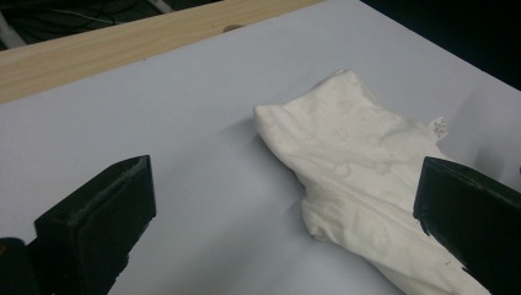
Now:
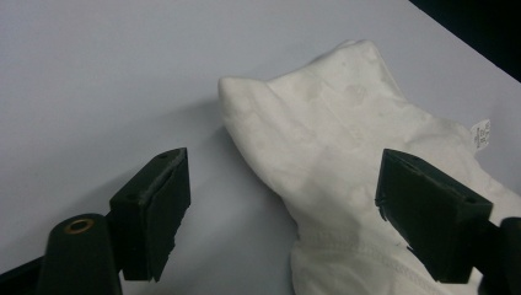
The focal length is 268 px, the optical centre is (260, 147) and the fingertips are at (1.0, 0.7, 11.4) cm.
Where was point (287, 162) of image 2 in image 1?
[296, 150]
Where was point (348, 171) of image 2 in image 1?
[336, 156]
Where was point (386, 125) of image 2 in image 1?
[367, 126]
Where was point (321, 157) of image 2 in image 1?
[318, 148]
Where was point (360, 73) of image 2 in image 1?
[346, 92]
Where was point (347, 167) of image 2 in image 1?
[336, 154]
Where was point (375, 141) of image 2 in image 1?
[358, 137]
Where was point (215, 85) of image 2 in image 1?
[251, 110]
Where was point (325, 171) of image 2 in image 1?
[320, 156]
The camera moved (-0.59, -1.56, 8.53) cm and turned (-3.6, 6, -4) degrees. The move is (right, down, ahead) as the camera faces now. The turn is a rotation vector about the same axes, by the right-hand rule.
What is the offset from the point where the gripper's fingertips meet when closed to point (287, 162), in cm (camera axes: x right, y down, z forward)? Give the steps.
Same point in image 1: (296, 150)
Lens distortion: small
Corrected for the turn = (296, 150) rotated by (3.6, -6, 4) degrees = (268, 135)
Parallax in y = 135 - 162 = -27 px
Pixels from centre = 135 - 147 = -12 px
Depth = (focal length * move down - pixels from centre * move ahead) / parallax = (268 * (-1.56) - (-12) * 8.53) / (-27) = (-418.08 - (-102.36)) / (-27) = -315.72 / (-27) = 11.7 cm
Right of the camera = (x - centre x) * depth / focal length = (287 - 260) * 11.7 / 268 = 1.2 cm
Down from the camera = (y - centre y) * depth / focal length = (162 - 147) * 11.7 / 268 = 0.7 cm
From the fingertips = (right, down, depth) - fingertips = (1.2, 0.7, 11.7) - (1.0, 0.7, 11.4) = (0.2, 0.0, 0.3) cm
Between the fingers? yes
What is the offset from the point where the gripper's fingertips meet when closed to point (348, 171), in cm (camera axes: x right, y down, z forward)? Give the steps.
Same point in image 1: (336, 156)
Lens distortion: small
Corrected for the turn = (336, 156) rotated by (3.6, -6, 4) degrees = (306, 143)
Parallax in x = 306 - 348 = -42 px
Pixels from centre = 306 - 260 = 46 px
Depth = (focal length * move right - pixels from centre * move ahead) / parallax = (268 * (-0.59) - 46 * 8.53) / (-42) = (-158.12 - 392.38) / (-42) = -550.5 / (-42) = 13.1 cm
Right of the camera = (x - centre x) * depth / focal length = (348 - 260) * 13.1 / 268 = 4.3 cm
Down from the camera = (y - centre y) * depth / focal length = (171 - 147) * 13.1 / 268 = 1.2 cm
From the fingertips = (right, down, depth) - fingertips = (4.3, 1.2, 13.1) - (1.0, 0.7, 11.4) = (3.3, 0.5, 1.7) cm
Between the fingers? no
